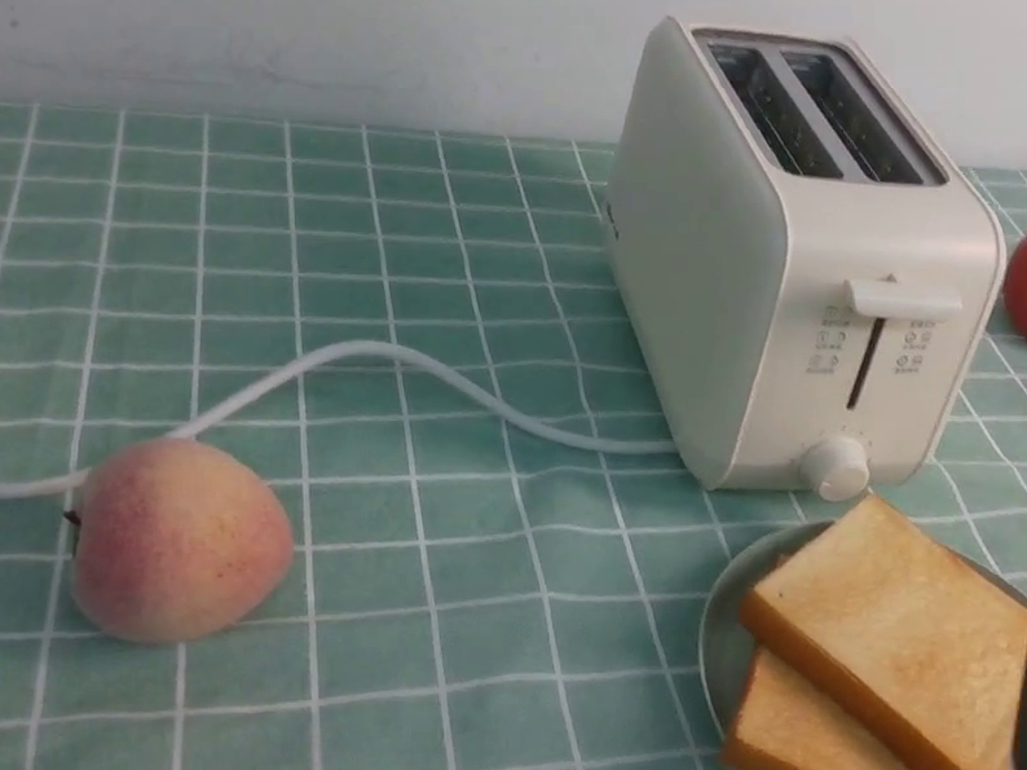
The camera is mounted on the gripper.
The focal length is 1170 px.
In image pixel coordinates, with x growing rightward, does the peach have a smaller x value than the toast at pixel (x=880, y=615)?
[A] no
[B] yes
Answer:
[B]
Does nudging the toast toward the left edge of the picture mean closing in on the peach sideways?
[A] yes
[B] no
Answer:
[A]
Which would take more wrapping paper to cover completely, the peach or the bread machine at pixel (x=805, y=236)?
[A] the bread machine
[B] the peach
Answer:
[A]
Suppose a fan blew on the bread machine at pixel (x=805, y=236) from the side that faces away from the centre of the picture. Which way would it get pushed, left or right?
[A] right
[B] left
Answer:
[B]
When carrying the bread machine at pixel (x=805, y=236) past obstacles, does the arm need more clearance than with the peach?
[A] no
[B] yes
Answer:
[B]
